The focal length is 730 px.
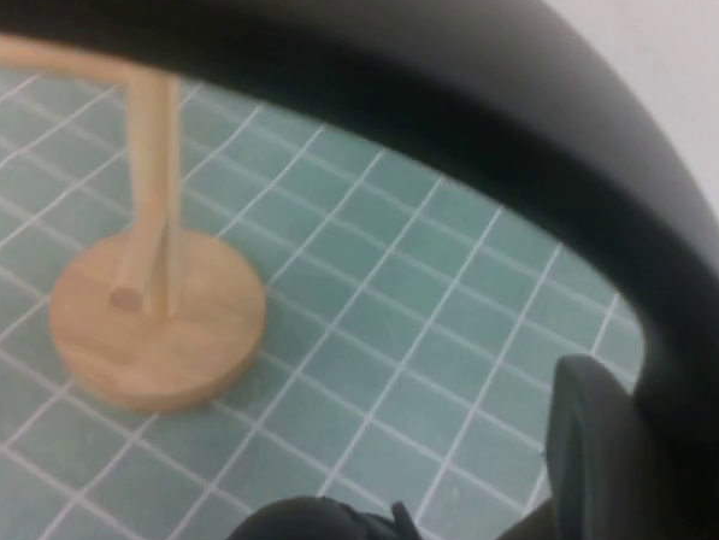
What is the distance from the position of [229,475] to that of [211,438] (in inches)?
0.96

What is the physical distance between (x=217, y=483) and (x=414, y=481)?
0.115 metres

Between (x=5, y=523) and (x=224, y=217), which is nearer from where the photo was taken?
(x=5, y=523)

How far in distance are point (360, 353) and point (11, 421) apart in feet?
0.694

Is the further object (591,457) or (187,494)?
(187,494)

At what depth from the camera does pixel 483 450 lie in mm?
456

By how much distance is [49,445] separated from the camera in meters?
0.396

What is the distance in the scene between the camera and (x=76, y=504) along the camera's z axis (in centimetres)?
37.7

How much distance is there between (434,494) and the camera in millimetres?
428

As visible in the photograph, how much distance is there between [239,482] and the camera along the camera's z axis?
412 millimetres

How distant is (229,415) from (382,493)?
101 mm

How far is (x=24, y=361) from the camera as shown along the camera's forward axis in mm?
432

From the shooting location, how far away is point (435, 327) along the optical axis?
514mm

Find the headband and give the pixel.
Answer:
(484,122)

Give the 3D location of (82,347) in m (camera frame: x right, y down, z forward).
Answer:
(-0.161, 0.045, 0.424)

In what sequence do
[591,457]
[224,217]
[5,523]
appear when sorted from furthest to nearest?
[224,217]
[5,523]
[591,457]

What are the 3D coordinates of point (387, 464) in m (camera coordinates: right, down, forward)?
(0.017, 0.117, 0.436)

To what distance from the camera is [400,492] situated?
0.425 meters
